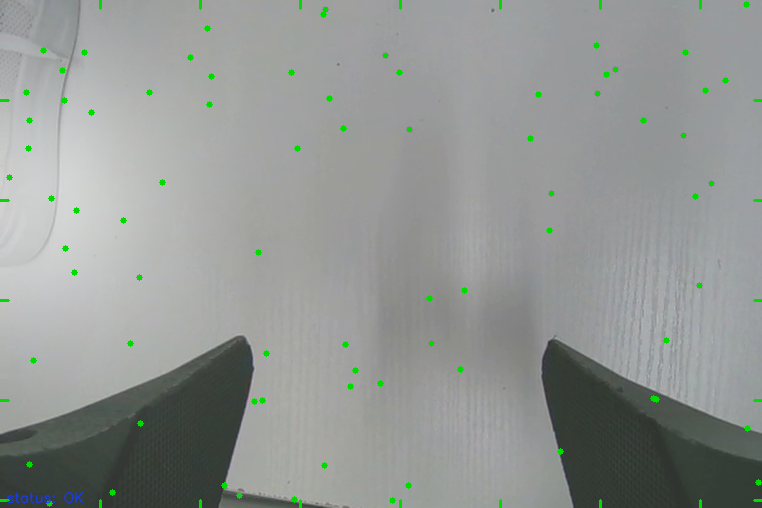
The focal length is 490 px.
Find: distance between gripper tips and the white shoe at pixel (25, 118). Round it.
29cm

